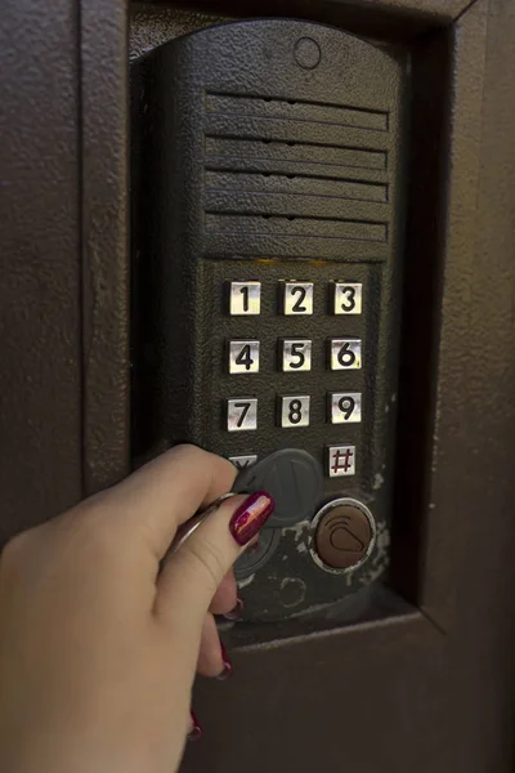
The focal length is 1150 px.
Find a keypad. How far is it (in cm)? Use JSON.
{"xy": [296, 366], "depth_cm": 45.2}
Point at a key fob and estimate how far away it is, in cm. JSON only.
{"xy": [286, 485], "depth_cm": 45.5}
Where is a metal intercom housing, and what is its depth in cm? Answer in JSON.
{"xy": [277, 272], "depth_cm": 44.5}
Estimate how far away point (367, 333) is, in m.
0.468
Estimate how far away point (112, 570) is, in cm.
38.4
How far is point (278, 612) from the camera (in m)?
0.470
